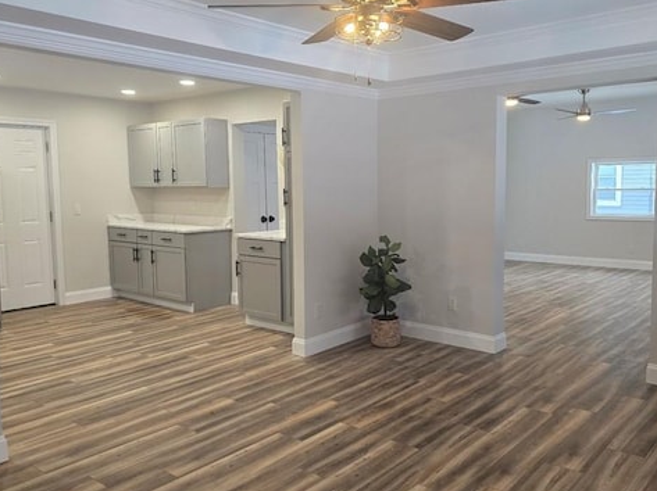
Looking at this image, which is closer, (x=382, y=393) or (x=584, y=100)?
(x=382, y=393)

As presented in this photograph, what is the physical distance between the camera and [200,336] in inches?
219

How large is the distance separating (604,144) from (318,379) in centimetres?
728

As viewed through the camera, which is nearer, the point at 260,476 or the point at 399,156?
the point at 260,476

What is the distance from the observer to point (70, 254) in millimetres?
7210

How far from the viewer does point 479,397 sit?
153 inches

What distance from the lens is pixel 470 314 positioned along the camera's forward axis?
16.4 feet

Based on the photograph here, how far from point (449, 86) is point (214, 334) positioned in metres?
3.21

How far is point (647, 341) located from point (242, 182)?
4.66 m

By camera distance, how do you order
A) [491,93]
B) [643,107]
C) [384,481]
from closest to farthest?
[384,481] → [491,93] → [643,107]

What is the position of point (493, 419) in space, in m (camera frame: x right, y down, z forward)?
(1.05, 1.10, 3.53)

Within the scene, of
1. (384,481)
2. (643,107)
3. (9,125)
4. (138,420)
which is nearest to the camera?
(384,481)

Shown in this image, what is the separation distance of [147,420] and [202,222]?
393 cm

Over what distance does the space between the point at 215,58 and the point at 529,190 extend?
768 cm

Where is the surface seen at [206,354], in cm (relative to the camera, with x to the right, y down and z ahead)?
(-106, 95, 499)

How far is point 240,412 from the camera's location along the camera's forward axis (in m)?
3.73

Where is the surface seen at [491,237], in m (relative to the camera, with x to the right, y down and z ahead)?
(1.40, -0.07, 4.80)

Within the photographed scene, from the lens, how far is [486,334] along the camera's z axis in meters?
4.90

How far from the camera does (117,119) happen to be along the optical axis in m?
7.54

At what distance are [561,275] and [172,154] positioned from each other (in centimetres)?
604

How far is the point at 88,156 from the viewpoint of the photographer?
24.1 ft

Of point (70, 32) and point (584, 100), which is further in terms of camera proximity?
point (584, 100)

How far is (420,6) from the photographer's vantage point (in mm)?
2580
